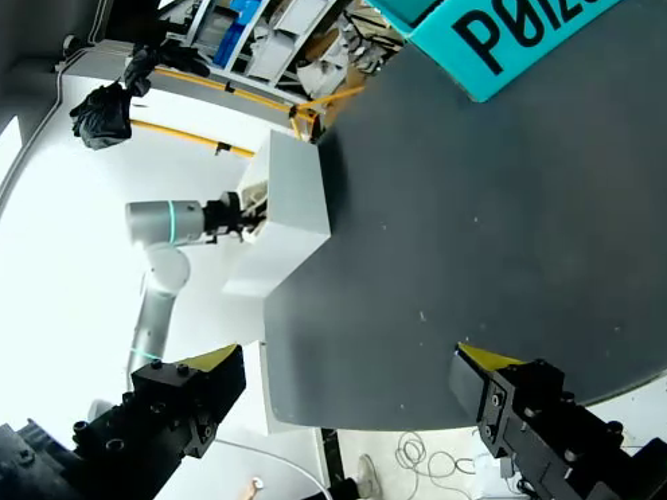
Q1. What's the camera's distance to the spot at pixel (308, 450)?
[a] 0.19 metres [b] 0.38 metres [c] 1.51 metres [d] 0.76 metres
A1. [c]

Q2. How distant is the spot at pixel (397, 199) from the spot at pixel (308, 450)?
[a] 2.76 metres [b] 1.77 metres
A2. [b]

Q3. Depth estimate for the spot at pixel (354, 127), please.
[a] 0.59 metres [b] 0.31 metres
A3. [a]

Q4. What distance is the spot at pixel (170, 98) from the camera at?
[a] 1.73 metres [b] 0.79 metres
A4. [a]

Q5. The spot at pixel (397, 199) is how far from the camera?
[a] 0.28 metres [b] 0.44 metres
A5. [b]

